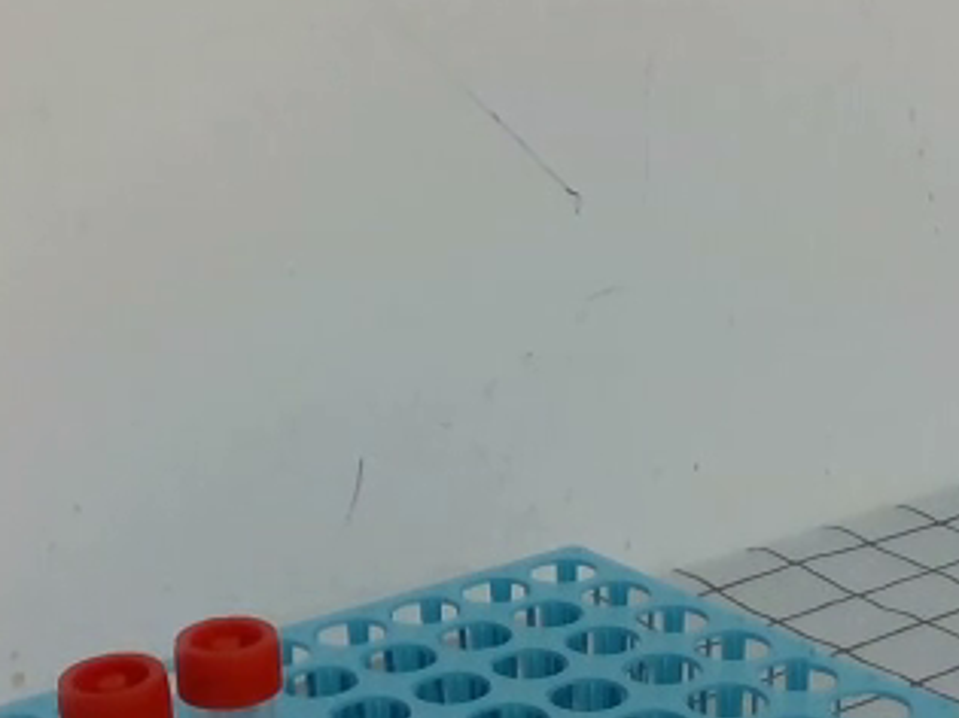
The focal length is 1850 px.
Q: Distance, the red-capped test tube at pixel (x=114, y=698) to the red cap at pixel (x=223, y=658) (m)? Use a full sentence.
A: distance from the red-capped test tube at pixel (x=114, y=698) to the red cap at pixel (x=223, y=658) is roughly 0.034 meters
Q: I'd like to know the width of the red cap at pixel (x=223, y=658). Answer in m. Use a full sentence.
A: The breadth of the red cap at pixel (x=223, y=658) is about 0.029 meters.
